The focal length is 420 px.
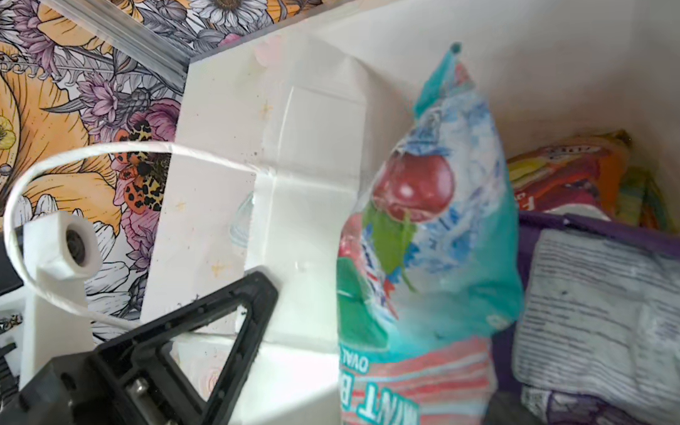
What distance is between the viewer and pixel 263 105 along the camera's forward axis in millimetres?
587

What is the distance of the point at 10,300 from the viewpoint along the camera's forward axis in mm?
175

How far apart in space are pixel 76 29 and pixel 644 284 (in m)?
0.73

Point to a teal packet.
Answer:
(423, 236)

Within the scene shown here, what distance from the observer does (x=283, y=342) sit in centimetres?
18.8

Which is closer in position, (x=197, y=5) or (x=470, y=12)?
(x=470, y=12)

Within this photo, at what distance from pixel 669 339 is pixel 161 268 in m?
0.60

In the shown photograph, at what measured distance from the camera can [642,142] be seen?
0.27 m

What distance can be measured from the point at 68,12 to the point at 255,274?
62.9cm

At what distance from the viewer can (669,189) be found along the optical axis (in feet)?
0.89

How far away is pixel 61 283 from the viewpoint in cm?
18.6

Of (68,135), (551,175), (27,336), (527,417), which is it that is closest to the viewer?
(527,417)

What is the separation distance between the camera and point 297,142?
19.4cm

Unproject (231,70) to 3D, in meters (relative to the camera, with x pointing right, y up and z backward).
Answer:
(-0.178, 0.212, -0.645)

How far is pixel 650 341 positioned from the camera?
0.510 ft

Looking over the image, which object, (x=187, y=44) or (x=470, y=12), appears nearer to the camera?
(x=470, y=12)

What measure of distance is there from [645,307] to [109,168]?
682 mm

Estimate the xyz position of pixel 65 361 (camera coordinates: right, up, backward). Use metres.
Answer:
(-0.107, -0.054, -0.154)
